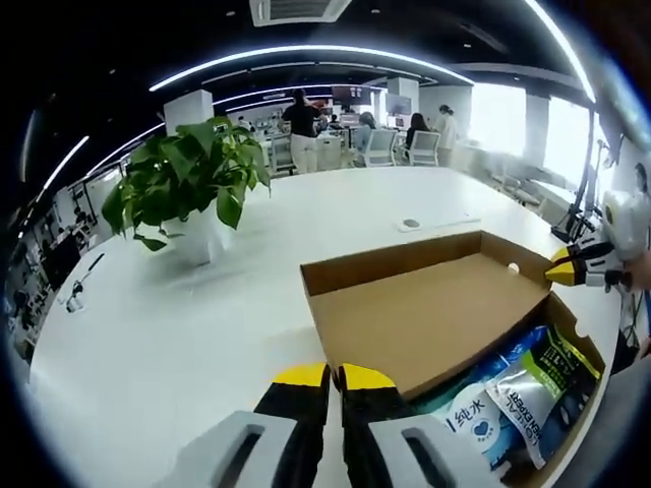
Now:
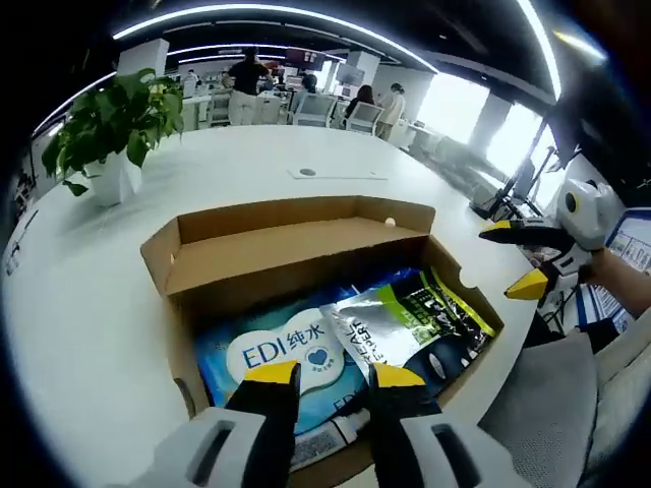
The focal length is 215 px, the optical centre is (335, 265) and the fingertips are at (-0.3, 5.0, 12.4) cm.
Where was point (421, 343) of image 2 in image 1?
[555, 399]
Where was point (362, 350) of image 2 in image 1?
[517, 416]
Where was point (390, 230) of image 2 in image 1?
[516, 280]
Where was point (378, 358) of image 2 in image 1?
[528, 420]
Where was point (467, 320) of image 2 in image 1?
[581, 368]
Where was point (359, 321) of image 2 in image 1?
[514, 391]
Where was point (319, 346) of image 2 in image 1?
[482, 418]
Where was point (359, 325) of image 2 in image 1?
[514, 395]
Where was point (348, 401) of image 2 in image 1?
[500, 458]
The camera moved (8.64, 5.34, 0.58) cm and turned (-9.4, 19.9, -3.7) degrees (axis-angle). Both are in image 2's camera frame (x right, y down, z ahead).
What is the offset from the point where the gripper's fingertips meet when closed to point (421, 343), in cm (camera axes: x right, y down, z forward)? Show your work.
In image 1: (555, 399)
Lens distortion: too large to triangulate
Depth ≈ 17.0 cm
Right of the camera ≈ 7.6 cm
Down from the camera ≈ 6.9 cm
Offset = (right, down, depth) − fingertips = (7.6, 6.9, 17.0) − (-0.3, 5.0, 12.4) = (7.9, 1.9, 4.6) cm
If I closed now, would that point be between the fingertips? no
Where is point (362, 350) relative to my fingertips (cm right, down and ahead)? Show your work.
In image 1: (517, 416)
Lens distortion: too large to triangulate
Depth ≈ 16.2 cm
Right of the camera ≈ 2.2 cm
Down from the camera ≈ 6.8 cm
Offset = (right, down, depth) − fingertips = (2.2, 6.8, 16.2) − (-0.3, 5.0, 12.4) = (2.5, 1.8, 3.8) cm
If I closed now, would that point be between the fingertips? no
